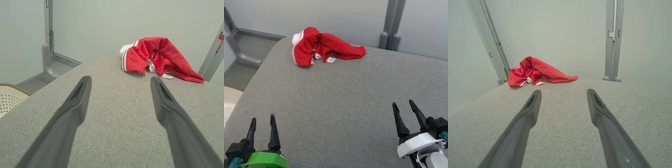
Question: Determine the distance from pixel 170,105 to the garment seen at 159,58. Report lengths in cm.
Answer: 38.6 centimeters

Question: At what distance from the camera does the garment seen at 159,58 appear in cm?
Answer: 43.8 centimeters

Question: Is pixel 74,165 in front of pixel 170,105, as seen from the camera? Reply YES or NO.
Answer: NO

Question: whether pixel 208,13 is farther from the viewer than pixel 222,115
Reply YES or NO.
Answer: YES

